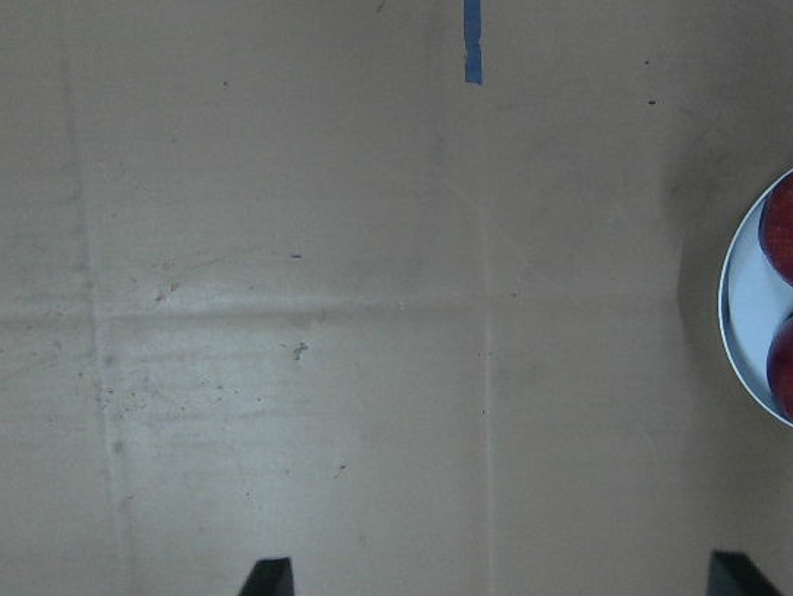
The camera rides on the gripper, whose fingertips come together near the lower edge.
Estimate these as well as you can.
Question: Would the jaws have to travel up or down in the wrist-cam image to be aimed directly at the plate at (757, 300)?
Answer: Up

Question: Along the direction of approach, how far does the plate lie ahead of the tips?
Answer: 264mm

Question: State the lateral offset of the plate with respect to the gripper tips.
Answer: Right 176mm

